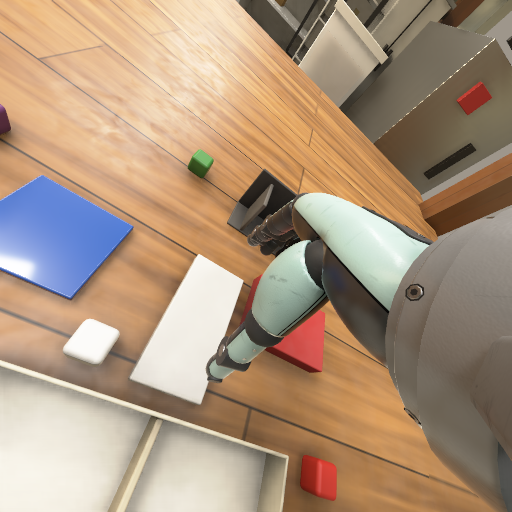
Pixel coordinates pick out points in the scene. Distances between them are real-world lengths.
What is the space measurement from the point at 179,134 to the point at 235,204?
0.513 feet

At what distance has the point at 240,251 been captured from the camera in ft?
1.137

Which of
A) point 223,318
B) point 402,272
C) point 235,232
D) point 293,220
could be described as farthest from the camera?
point 235,232

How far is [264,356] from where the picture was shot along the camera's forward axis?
0.290 meters

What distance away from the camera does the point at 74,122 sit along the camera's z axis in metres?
0.286

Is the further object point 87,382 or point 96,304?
point 96,304

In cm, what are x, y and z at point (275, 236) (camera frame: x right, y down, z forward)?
(1.6, -1.6, 17.9)

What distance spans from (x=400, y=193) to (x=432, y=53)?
3.590ft

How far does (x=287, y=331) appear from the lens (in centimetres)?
10.3

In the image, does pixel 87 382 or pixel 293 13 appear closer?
pixel 87 382

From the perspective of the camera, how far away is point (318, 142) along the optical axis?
2.476 ft

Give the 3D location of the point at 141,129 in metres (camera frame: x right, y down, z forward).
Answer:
(-0.178, -0.196, 0.343)

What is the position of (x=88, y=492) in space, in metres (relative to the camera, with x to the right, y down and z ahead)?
(-0.120, 0.170, 0.159)

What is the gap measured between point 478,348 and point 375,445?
0.421 metres

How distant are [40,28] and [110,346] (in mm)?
469

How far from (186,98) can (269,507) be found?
615 millimetres

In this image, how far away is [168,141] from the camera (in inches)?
14.34

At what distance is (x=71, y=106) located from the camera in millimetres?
294

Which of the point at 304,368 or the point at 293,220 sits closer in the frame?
the point at 293,220

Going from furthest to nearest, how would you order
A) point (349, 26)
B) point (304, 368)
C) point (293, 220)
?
point (349, 26)
point (304, 368)
point (293, 220)

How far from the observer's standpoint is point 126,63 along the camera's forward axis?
0.391 metres

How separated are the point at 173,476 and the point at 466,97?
1.773m

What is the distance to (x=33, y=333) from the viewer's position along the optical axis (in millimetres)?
183
